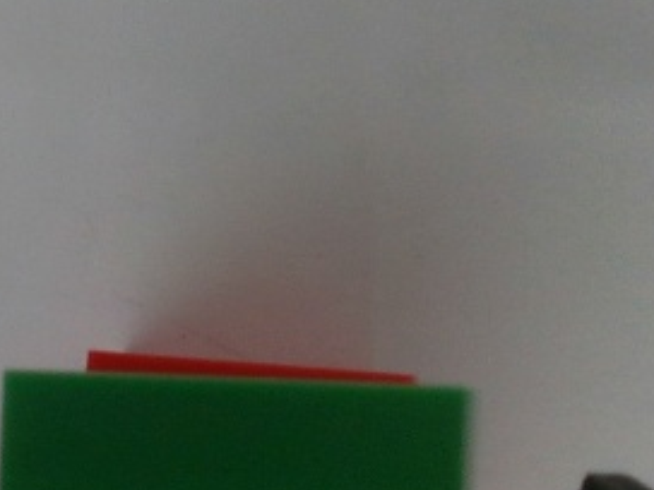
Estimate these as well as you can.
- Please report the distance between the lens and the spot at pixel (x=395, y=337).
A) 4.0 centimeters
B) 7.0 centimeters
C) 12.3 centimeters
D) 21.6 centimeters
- D
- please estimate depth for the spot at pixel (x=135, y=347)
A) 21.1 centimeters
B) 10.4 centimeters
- A
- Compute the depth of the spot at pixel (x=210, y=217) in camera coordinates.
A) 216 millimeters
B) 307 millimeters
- A
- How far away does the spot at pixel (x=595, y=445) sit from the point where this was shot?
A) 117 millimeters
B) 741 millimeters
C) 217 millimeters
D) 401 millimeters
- C
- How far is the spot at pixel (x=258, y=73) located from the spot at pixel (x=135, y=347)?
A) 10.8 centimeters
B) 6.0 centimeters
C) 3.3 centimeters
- B
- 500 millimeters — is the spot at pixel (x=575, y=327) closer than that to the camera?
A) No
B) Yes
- B
